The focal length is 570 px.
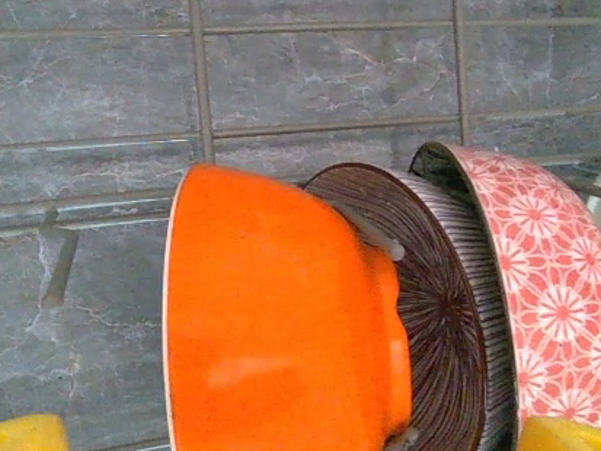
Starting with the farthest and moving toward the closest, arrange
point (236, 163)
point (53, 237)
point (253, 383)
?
point (236, 163) → point (53, 237) → point (253, 383)

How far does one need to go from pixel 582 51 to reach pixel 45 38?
0.855 feet

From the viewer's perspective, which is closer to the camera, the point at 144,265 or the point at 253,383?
the point at 253,383

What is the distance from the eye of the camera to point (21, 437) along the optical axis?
80 millimetres

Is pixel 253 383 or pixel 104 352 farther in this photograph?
pixel 104 352

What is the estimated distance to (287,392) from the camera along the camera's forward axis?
0.419ft

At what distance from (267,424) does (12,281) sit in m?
0.15

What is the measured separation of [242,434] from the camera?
12.3cm

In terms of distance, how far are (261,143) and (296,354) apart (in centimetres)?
14.3

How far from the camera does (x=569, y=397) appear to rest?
0.14 meters

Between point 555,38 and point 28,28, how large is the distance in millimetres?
250

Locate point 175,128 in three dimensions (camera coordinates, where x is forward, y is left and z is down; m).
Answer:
(0.246, 0.054, -0.042)

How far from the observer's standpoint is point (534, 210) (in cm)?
15.2

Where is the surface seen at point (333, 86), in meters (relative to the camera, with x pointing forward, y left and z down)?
(0.263, -0.015, -0.064)

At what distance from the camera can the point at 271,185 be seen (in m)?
0.16

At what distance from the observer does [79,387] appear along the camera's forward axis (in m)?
0.24

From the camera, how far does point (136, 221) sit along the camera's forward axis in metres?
0.24

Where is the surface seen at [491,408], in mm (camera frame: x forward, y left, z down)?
(148, -50, 48)

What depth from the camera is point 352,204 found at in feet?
0.61

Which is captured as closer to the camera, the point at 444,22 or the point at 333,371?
the point at 333,371

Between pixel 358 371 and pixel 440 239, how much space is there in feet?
0.15

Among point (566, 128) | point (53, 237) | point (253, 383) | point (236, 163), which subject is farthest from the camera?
point (566, 128)

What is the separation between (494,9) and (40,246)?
9.46 inches
